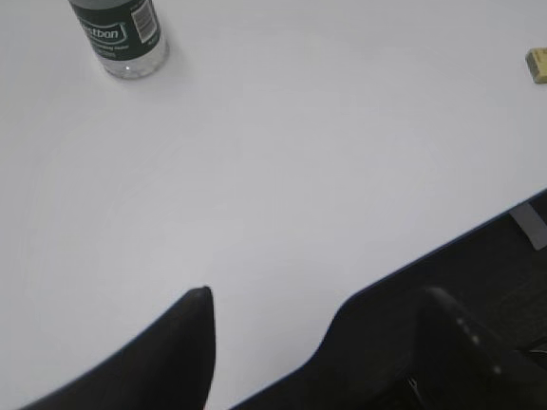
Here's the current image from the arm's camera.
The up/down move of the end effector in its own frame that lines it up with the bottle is 3.0 in up.
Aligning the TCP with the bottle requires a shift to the left.
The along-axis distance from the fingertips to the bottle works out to 10.6 in.
